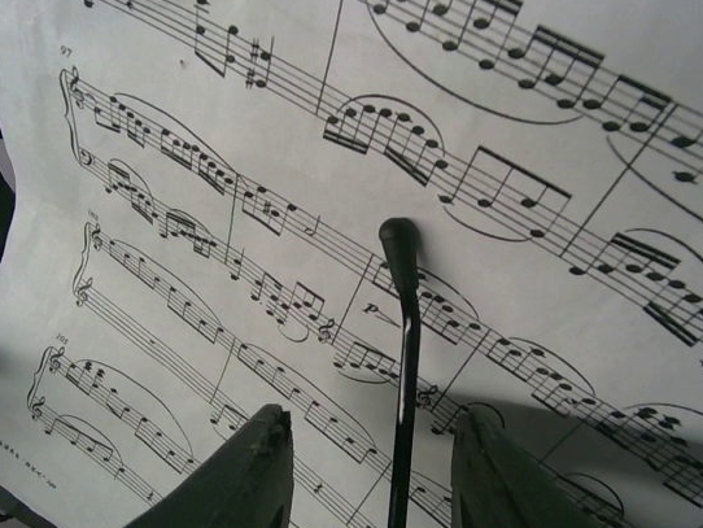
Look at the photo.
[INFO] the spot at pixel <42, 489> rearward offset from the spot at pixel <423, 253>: 9.3 cm
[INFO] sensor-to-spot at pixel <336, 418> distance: 11.9 cm
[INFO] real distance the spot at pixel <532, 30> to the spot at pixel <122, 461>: 16.5 cm
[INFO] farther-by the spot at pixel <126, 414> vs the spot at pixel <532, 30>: 9.4 cm
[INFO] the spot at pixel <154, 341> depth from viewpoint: 14.1 cm
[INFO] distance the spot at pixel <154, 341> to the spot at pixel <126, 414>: 3.1 cm
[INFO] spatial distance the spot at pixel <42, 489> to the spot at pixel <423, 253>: 17.1 cm
